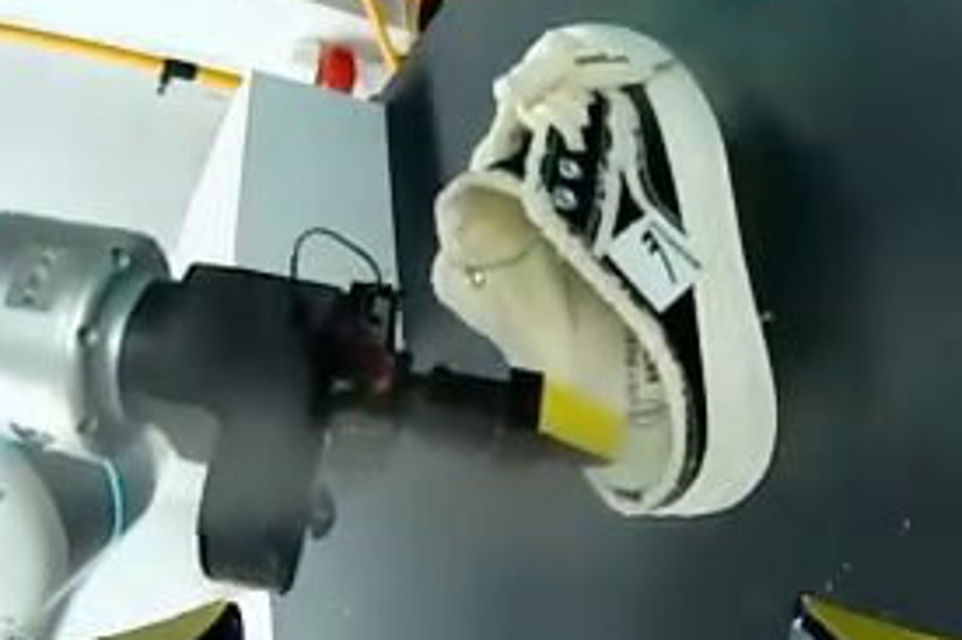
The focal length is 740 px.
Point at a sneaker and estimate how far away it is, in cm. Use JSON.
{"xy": [592, 243], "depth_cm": 27.7}
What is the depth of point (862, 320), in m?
0.258
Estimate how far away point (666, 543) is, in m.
0.326
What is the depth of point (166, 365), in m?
0.246
